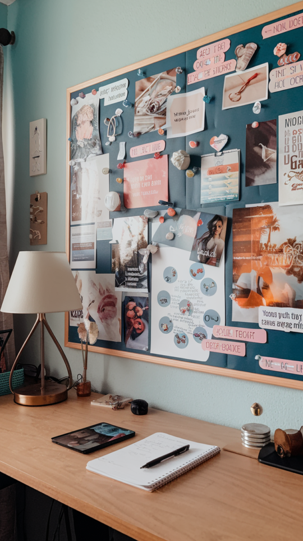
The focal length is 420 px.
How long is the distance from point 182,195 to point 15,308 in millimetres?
705

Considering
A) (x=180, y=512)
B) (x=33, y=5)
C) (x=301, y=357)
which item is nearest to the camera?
(x=180, y=512)

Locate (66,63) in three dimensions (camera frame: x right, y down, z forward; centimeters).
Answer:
(-38, -92, 185)

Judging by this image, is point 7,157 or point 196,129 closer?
point 196,129

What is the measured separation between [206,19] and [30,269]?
105 centimetres

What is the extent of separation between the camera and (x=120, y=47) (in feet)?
5.38

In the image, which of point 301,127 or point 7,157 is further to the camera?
point 7,157

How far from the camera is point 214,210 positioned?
1.36 metres

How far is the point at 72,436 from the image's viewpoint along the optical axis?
1207mm

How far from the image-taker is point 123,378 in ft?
5.33

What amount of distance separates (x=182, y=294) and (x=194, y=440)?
47 cm

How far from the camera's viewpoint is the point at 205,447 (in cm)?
113

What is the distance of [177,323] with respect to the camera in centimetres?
145

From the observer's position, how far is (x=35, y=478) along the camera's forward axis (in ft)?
3.23

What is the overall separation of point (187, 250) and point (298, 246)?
374mm

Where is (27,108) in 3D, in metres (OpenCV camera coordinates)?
(-0.61, -0.80, 2.04)

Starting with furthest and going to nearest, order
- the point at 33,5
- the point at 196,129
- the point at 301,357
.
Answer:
the point at 33,5, the point at 196,129, the point at 301,357

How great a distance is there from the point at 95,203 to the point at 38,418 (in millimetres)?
844

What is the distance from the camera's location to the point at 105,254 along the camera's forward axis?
5.51 ft

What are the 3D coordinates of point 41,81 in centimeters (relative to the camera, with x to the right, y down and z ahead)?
(-52, -89, 197)

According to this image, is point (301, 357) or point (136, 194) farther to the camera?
point (136, 194)

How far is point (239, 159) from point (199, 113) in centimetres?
23

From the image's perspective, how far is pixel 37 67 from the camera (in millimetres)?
1989
